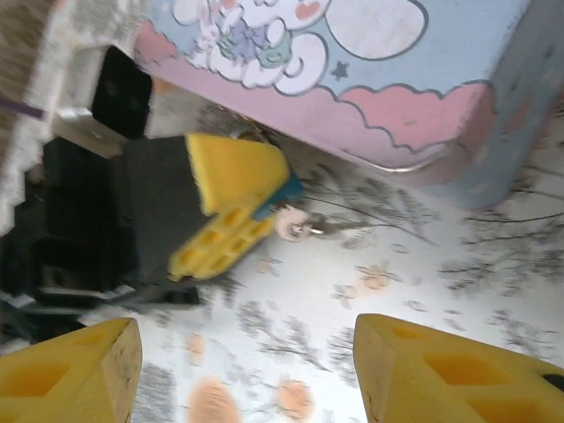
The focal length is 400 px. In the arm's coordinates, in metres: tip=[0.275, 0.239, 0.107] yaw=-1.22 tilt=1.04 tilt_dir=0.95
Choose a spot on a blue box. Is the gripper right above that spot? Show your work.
Blue box: at (443, 32)
Going straight down, the gripper lands at: (409, 327)
Error right in the image ≈ 0.051 m
Error up in the image ≈ 0.067 m
Image right, in the arm's axes = (cos(yaw), sin(yaw)) = (cos(-1.22), sin(-1.22)) = (0.344, -0.939)
Image up, in the arm's axes = (-sin(yaw), cos(yaw)) = (0.939, 0.344)
Move = error right × image right + error up × image up = 0.051 × (0.344, -0.939) + 0.067 × (0.939, 0.344) = (0.080, -0.025) m
New position = tip + move = (0.275, 0.239) + (0.080, -0.025) = (0.355, 0.214) m
Length of the move = √(0.080² + (-0.025)²) = 0.084 m
Lined up (within 0.02 m)? 0.084 ≥ 0.02, so no
